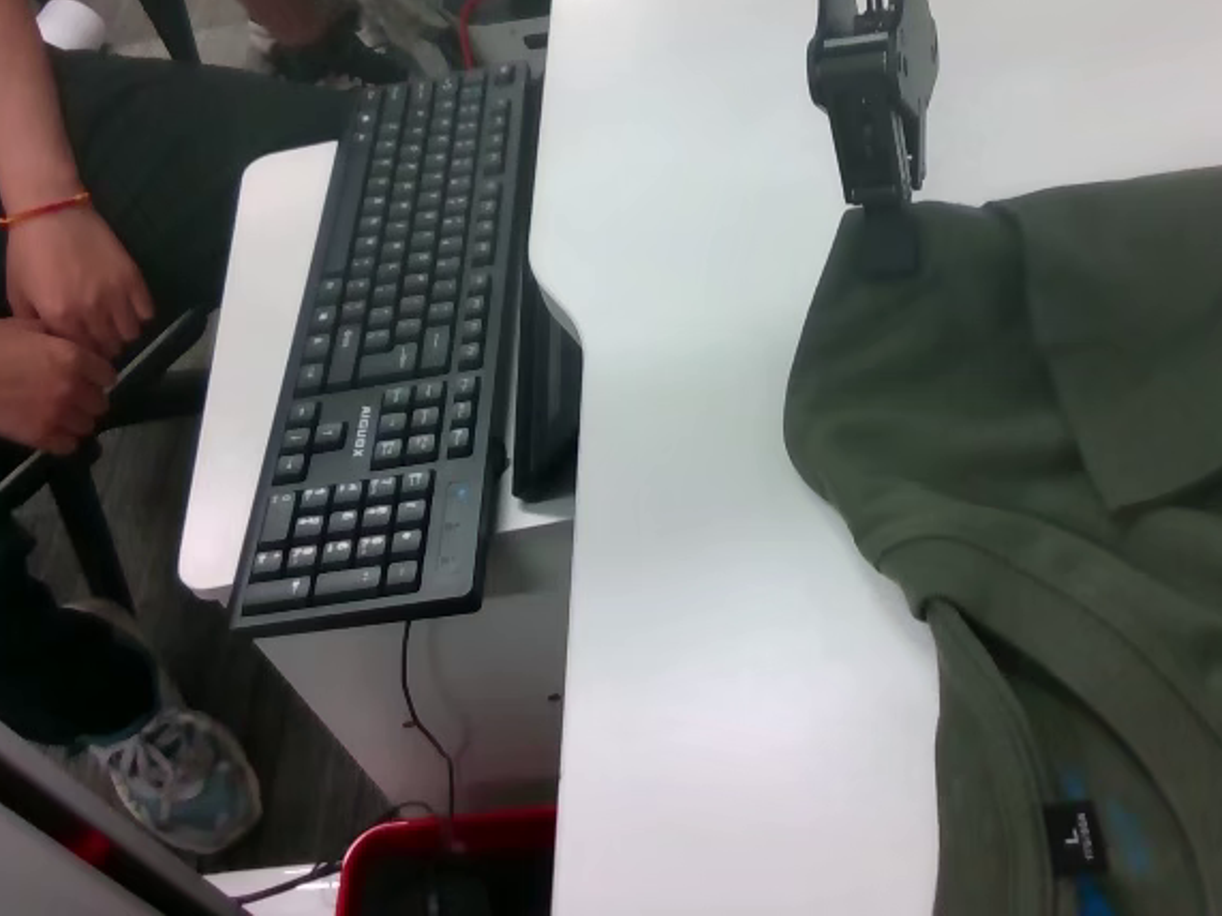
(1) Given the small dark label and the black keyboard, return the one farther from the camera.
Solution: The black keyboard
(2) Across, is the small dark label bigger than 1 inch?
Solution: No
